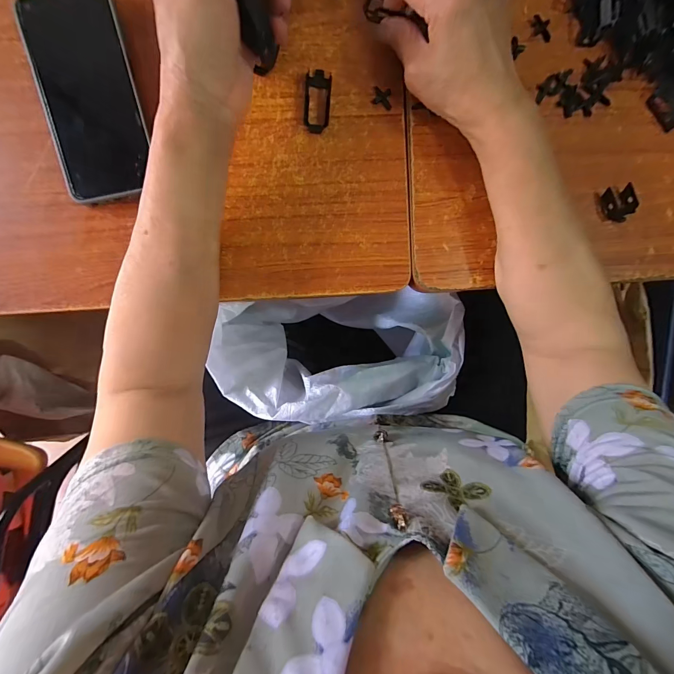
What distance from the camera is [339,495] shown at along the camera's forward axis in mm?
243

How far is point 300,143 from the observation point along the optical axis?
0.300 meters

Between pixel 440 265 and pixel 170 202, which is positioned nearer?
pixel 170 202

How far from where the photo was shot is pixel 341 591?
16.1 centimetres

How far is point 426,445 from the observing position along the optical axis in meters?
0.284

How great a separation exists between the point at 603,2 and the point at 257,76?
1.016ft

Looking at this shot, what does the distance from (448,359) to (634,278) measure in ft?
0.640

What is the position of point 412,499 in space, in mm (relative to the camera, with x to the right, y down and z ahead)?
(51, 110, 227)

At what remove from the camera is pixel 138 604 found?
0.493ft

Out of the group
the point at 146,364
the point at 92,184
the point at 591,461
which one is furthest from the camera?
the point at 92,184

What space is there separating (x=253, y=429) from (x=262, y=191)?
27.3 centimetres

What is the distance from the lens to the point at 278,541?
198 mm

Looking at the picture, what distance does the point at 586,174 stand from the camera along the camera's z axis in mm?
319

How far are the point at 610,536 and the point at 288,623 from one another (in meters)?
0.173

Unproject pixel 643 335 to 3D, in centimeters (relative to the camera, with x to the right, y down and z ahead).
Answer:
(63.6, -0.3, 69.3)

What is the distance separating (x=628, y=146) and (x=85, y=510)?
527 millimetres

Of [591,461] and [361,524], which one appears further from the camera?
[591,461]

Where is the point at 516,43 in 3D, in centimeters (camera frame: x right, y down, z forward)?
(16.0, -26.2, 29.9)

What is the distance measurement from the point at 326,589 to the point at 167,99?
30.1 cm

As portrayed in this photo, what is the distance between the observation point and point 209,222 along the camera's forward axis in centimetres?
25.5

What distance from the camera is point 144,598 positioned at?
6.03 inches

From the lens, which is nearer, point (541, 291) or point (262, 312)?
point (541, 291)

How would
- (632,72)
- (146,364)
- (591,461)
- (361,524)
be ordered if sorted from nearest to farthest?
1. (361,524)
2. (591,461)
3. (146,364)
4. (632,72)
